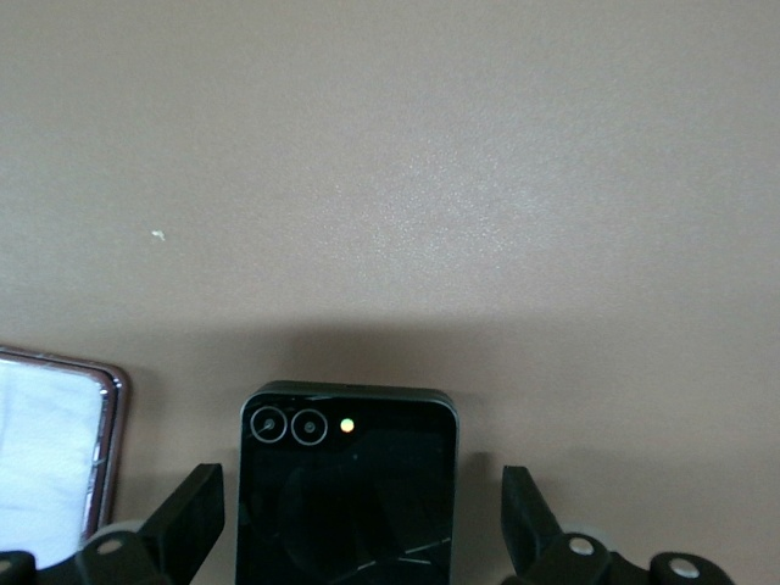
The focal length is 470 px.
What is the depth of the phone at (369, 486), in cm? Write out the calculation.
Physical span ≈ 6.9 cm
Edges: (239, 482), (454, 489)
Apparent span = √((454 - 239)² + (489 - 482)²) = 215 px
Distance = focal length × physical span / apparent span = 470 × 6.9 / 215 = 15.1 cm
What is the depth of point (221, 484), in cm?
15.1
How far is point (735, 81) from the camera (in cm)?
16.1
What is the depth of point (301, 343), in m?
0.167
